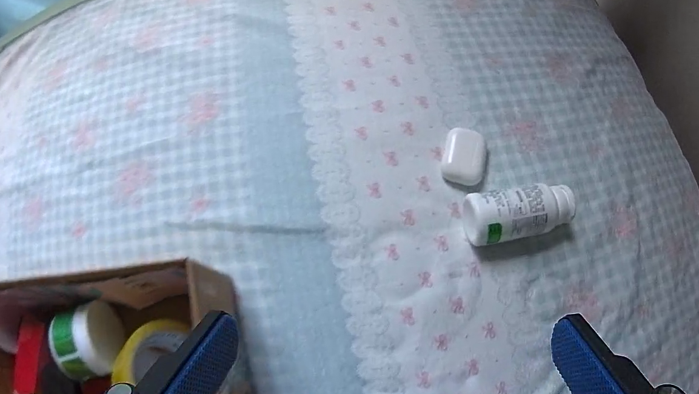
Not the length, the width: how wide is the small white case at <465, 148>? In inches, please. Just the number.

1.7

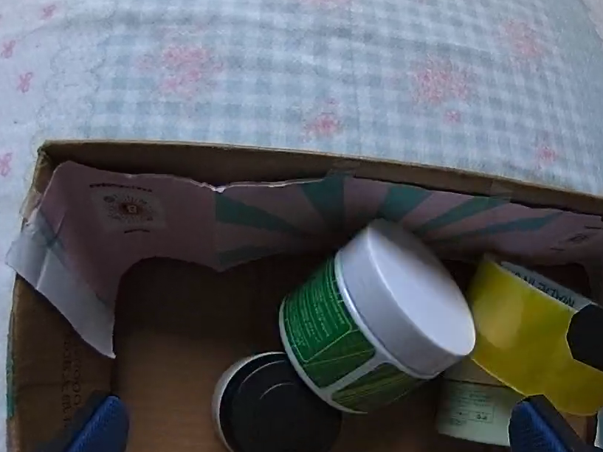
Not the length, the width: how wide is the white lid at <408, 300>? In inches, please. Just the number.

2.6

